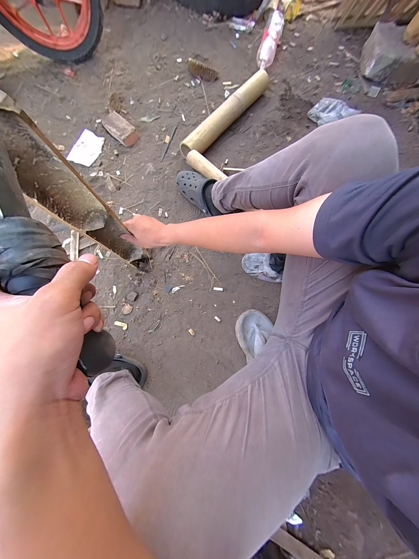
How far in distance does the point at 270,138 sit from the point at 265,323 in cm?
79.1

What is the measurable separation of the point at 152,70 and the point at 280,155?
99.3 cm

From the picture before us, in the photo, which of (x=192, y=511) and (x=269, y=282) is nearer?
(x=192, y=511)

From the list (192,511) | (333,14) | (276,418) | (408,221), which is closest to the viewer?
(192,511)

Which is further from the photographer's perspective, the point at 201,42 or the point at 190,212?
the point at 201,42

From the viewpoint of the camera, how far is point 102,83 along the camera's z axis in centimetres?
86.7

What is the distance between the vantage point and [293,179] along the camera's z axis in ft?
1.128

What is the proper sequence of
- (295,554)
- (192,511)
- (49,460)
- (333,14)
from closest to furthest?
(49,460), (192,511), (295,554), (333,14)

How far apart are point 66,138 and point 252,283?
102.4 centimetres

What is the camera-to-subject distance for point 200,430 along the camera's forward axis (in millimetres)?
221

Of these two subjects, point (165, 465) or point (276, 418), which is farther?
point (276, 418)

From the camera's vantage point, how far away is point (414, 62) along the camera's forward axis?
780 millimetres

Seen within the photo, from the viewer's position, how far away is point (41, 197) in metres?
0.260

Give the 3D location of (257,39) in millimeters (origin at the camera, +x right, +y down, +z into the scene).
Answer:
(247, -1223, 926)

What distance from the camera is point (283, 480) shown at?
218mm

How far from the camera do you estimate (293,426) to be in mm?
274

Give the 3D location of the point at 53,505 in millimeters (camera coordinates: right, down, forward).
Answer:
(-83, 119, 96)

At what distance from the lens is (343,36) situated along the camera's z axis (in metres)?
0.947

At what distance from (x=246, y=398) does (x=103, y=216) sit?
1.355 feet

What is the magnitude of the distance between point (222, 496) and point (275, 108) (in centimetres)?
121.7

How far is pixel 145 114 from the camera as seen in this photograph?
0.829 m

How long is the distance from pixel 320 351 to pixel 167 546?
0.928 feet

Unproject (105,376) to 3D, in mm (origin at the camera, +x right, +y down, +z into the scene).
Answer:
(-248, 231, 433)
